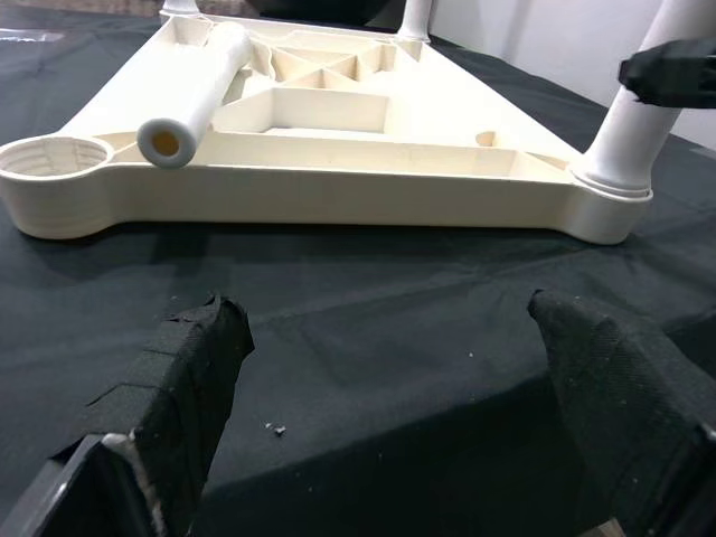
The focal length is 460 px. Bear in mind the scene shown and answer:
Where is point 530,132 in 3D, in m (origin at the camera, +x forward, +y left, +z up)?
(0.336, -0.123, 0.101)

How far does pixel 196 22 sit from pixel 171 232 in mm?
375

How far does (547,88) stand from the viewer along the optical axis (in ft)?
2.296

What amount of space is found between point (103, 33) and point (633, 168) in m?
0.626

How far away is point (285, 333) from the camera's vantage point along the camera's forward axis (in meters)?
0.193

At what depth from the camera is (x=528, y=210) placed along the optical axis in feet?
0.945

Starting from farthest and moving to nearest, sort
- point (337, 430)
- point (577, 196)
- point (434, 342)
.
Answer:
point (577, 196) → point (434, 342) → point (337, 430)

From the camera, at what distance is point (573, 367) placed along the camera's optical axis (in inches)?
3.47

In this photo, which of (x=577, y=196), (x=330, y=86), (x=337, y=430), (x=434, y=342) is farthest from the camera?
(x=330, y=86)

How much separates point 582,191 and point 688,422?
25.1 cm

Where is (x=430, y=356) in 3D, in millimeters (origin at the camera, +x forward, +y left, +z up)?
(196, -28, -37)

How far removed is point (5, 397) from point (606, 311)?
0.588 feet

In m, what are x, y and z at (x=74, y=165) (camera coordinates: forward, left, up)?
(0.242, 0.154, 0.056)

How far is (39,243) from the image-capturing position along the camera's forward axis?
0.219 metres

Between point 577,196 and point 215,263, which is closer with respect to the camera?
point 215,263

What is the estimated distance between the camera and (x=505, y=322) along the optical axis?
0.723 ft

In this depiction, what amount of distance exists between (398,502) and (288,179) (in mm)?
162

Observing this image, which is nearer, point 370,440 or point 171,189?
point 370,440

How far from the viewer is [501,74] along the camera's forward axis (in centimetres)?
73.0

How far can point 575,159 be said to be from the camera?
0.302 meters

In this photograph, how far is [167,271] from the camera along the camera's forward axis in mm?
214

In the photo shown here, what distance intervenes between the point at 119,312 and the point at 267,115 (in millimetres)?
232

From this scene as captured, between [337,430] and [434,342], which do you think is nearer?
[337,430]
